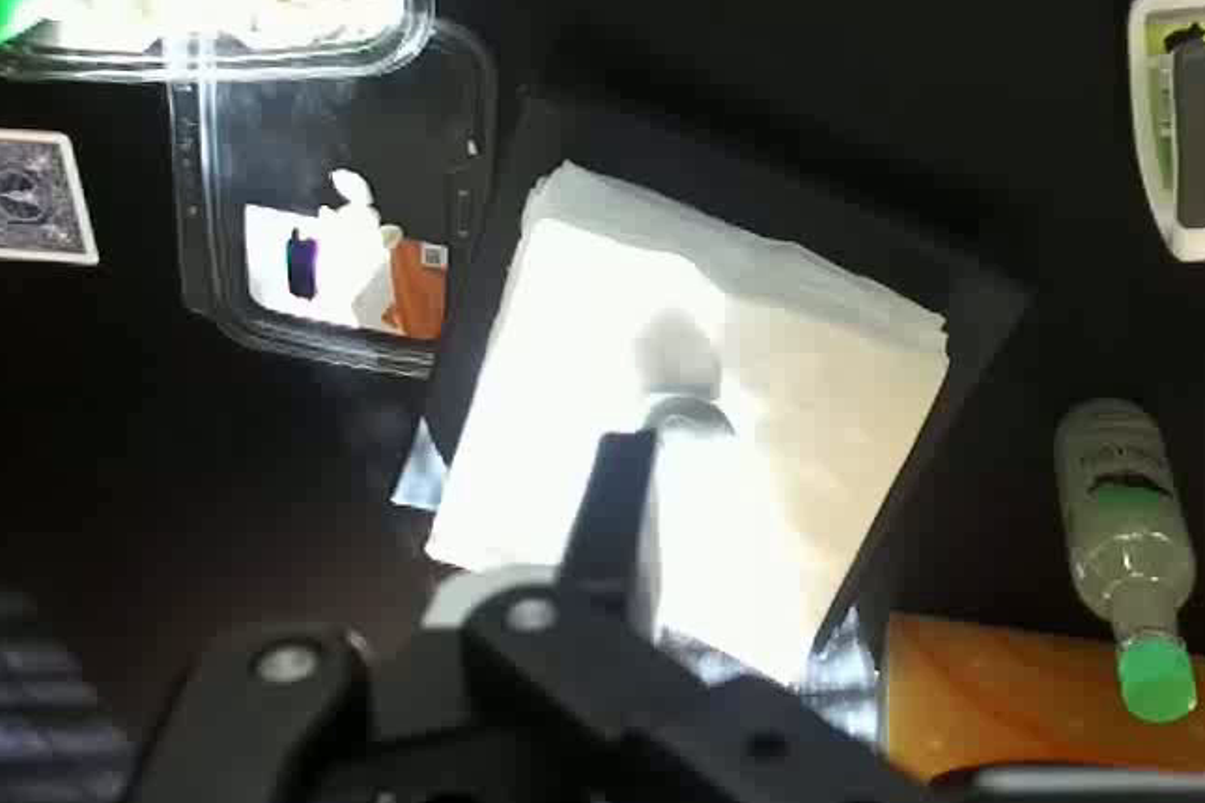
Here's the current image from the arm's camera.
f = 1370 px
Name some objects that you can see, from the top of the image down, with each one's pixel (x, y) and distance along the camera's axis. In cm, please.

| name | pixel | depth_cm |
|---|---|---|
| clear plastic lid | [329, 221] | 60.6 |
| white paper napkin | [619, 295] | 51.1 |
| bottle with green cap | [1131, 555] | 55.1 |

